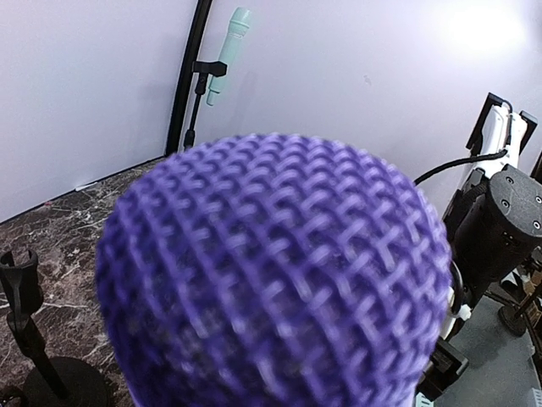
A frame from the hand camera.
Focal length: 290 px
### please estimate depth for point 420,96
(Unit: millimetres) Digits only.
592

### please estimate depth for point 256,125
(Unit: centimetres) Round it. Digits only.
79

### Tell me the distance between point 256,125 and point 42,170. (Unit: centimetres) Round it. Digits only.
56

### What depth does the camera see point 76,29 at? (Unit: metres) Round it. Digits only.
0.42

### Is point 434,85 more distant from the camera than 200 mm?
Yes.

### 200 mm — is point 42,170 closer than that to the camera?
No.

